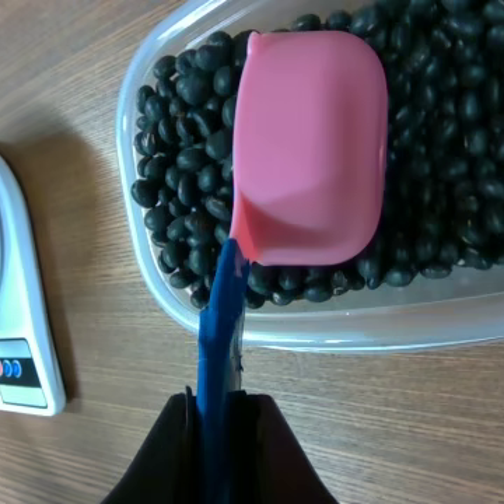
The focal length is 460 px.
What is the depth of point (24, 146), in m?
0.336
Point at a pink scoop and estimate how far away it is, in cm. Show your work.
Pixel: (311, 105)
Edge pixels: (306, 263), (313, 32)
Size in pixels = √((313 - 306)² + (263 - 32)²) = 231 px
Physical size ≈ 6.4 cm
Distance from the camera = focal length × physical size / size in pixels = 460 × 6.4 / 231 = 12.7 cm
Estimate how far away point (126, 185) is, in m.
0.174
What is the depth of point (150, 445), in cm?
7.0
